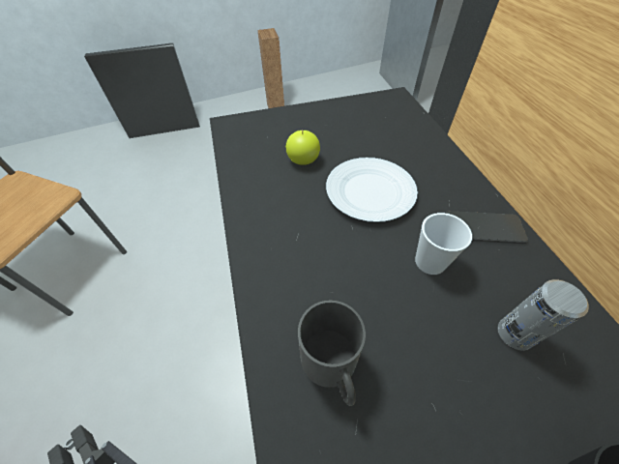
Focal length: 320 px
Relative to the camera, the spot at pixel (338, 370) sits at a depth of 393 mm.
The real-world distance between the plate @ (371, 189) and the phone @ (493, 226) is approximately 254 mm.
The range offset of the mug @ (331, 345) beyond the can @ (543, 314) is 85 mm.
The range from the camera to the plate @ (371, 189) is 704 mm.
The phone @ (493, 226) has a depth from the camera of 631 mm.
As the crow flies, the can @ (543, 314) to the spot at pixel (264, 323) is 396 mm.
